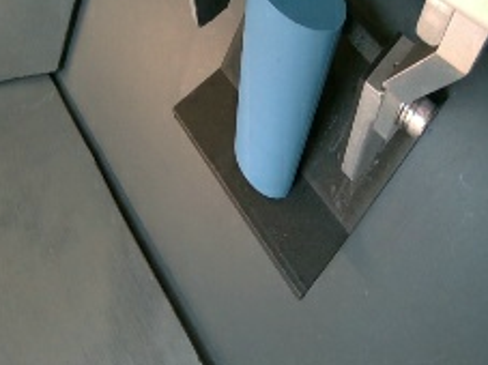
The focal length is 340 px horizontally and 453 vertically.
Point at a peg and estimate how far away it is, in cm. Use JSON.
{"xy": [282, 78], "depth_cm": 13.2}
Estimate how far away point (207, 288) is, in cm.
26.7
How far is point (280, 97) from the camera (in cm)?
13.9
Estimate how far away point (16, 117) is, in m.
0.342
